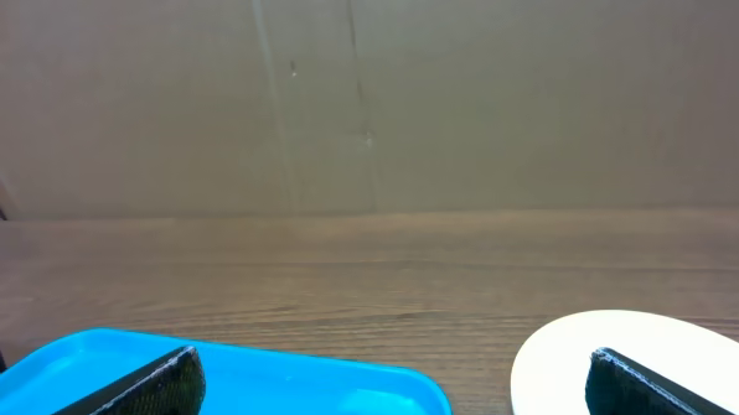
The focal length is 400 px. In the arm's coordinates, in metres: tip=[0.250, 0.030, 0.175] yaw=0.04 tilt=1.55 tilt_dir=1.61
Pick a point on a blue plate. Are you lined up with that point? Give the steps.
Blue plate: at (285, 398)
Where the gripper would land if lowered vertically: below the image
Offset right in the image ~ -0.110 m
Offset up in the image ~ 0.164 m
Image right, in the arm's axes = (cos(yaw), sin(yaw)) = (cos(0.04), sin(0.04)) = (0.999, 0.040)
Image up, in the arm's axes = (-sin(yaw), cos(yaw)) = (-0.040, 0.999)
Move = offset right * image right + offset up * image up = -0.110 * (0.999, 0.040) + 0.164 * (-0.040, 0.999) = (-0.116, 0.159) m
Target = tip + move = (0.250, 0.030) + (-0.116, 0.159) = (0.134, 0.189) m
Distance to move = sqrt((-0.116)**2 + 0.159**2) = 0.197 m
Lined up (within 0.02 m)? 0.197 >= 0.02, so no
